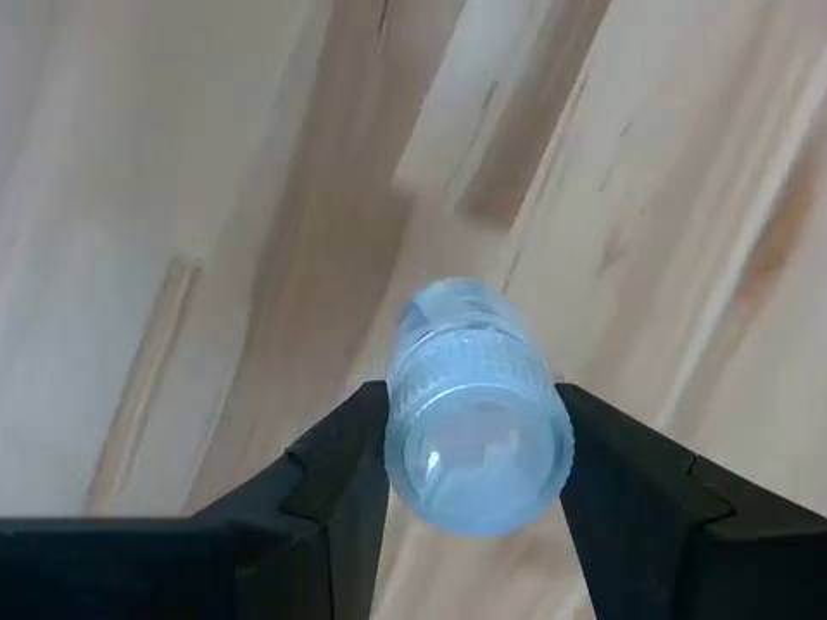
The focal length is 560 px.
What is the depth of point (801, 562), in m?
0.04
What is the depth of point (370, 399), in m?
0.10
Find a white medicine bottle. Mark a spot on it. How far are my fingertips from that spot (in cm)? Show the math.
Where the fingertips would meet: at (481, 412), depth ≈ 11.0 cm
White medicine bottle: at (475, 404), depth ≈ 8.7 cm
Forward = object depth − fingertip depth = 8.7 − 11.0 = -2.3 cm
Right of the fingertips ≈ -0.3 cm
Down from the fingertips ≈ -0.5 cm
Straight-line distance = √(forward² + right² + down²) = √((-2.3)² + (-0.3)² + (-0.5)²) = 2.4 cm
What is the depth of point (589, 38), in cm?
18.8
